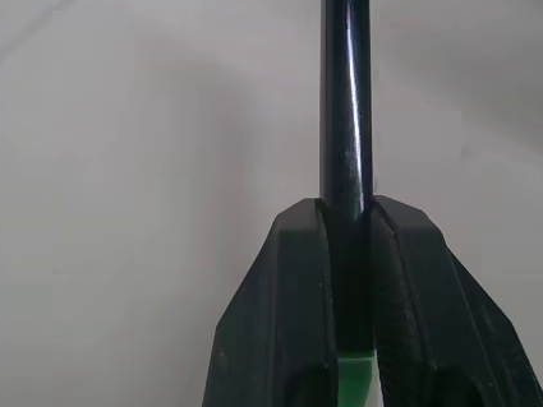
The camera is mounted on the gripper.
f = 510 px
In the comparison between the spot at (23, 46) and the marker @ (344, 83), the closer to the camera is the marker @ (344, 83).
The marker @ (344, 83) and the spot at (367, 234) are 0.029 m apart.
Judging by eye, the spot at (378, 306) is 0.081 m from the camera.
